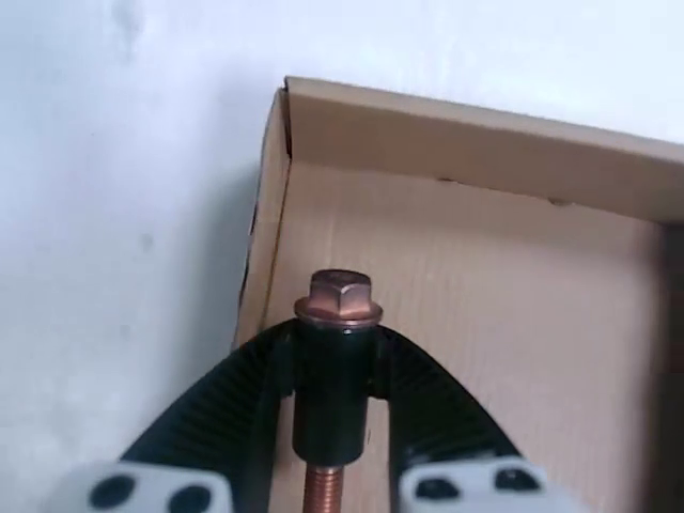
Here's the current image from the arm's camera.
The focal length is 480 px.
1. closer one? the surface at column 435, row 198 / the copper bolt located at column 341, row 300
copper bolt located at column 341, row 300
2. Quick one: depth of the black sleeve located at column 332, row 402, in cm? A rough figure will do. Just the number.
12
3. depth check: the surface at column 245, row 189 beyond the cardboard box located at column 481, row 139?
Yep.
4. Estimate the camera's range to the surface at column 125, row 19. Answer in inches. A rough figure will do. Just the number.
6
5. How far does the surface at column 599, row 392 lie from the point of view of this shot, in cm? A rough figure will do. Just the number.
16
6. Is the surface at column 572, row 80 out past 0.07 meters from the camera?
Yep.
